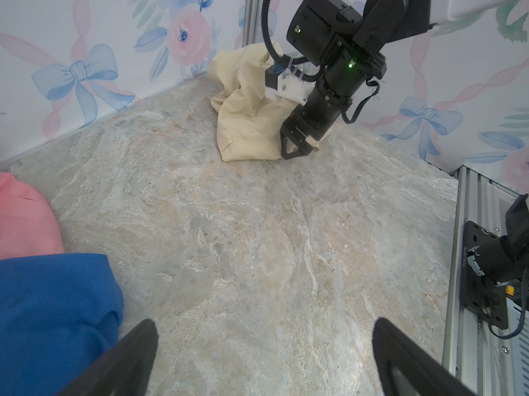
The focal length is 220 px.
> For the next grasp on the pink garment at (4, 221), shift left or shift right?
left
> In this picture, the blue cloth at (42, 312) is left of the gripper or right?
left
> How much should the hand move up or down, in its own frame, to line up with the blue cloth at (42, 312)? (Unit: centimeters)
down by 10.3 centimetres
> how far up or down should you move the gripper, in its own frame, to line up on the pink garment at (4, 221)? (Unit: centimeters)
down by 5.4 centimetres
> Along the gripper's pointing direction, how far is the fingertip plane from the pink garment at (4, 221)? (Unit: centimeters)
around 17.2 centimetres
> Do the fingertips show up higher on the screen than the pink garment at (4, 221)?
no
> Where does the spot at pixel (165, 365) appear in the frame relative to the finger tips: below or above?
below
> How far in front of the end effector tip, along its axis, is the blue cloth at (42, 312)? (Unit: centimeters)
around 9.1 centimetres
